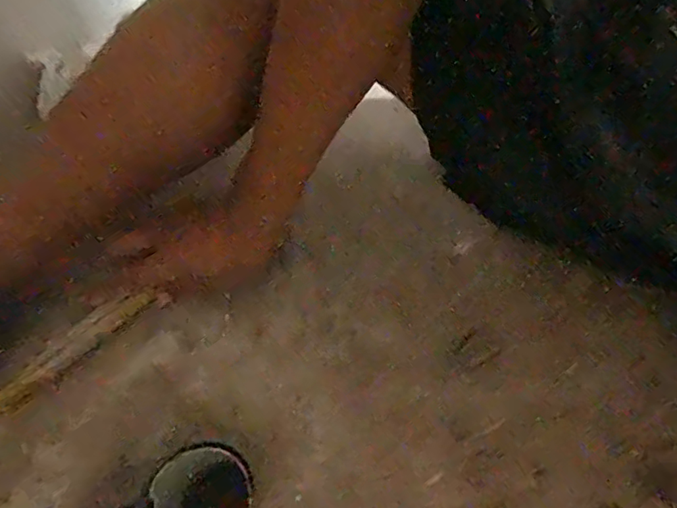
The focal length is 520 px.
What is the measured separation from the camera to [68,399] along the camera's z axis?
0.442m

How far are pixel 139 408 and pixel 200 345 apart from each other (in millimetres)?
69

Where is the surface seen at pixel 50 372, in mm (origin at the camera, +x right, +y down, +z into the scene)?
(-229, 93, 438)

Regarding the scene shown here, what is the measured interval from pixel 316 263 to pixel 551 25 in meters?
0.292

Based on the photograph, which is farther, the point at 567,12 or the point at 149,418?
the point at 149,418

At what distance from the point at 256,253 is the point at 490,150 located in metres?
0.235

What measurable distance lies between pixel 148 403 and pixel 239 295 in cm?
11.5

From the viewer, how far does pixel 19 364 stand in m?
0.431

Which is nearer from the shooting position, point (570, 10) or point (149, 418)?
point (570, 10)

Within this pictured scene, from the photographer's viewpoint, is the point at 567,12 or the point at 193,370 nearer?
the point at 567,12

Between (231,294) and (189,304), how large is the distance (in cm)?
3.7

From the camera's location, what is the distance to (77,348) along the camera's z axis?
447mm

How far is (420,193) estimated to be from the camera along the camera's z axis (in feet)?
1.593

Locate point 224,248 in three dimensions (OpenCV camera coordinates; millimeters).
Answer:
(-99, -6, 467)

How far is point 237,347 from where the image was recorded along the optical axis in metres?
0.488

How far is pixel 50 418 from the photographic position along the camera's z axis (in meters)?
0.437

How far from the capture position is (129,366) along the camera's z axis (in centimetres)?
45.9

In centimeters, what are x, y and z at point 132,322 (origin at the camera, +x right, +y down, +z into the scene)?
(-17.5, 5.7, 46.2)

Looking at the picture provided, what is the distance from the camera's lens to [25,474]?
0.429 m

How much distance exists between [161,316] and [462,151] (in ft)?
1.003

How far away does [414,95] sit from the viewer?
17.12 inches
